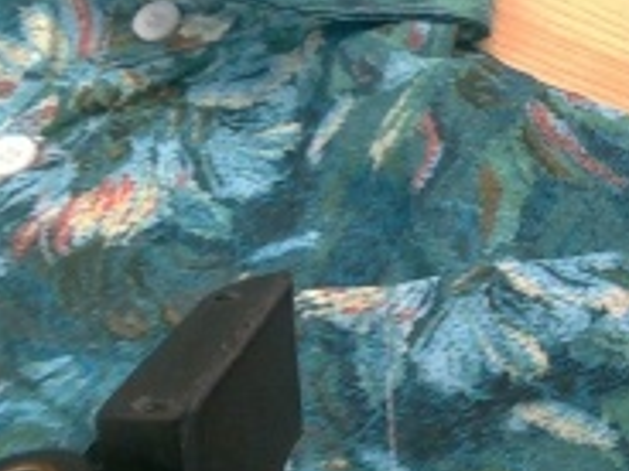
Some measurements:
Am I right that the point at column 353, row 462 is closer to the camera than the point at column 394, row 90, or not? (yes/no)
yes

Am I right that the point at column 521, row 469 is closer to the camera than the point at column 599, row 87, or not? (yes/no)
yes

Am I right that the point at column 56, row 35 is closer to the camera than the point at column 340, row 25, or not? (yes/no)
no

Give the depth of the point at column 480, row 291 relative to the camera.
5.5 in

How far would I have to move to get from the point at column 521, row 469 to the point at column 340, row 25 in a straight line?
4.6 in

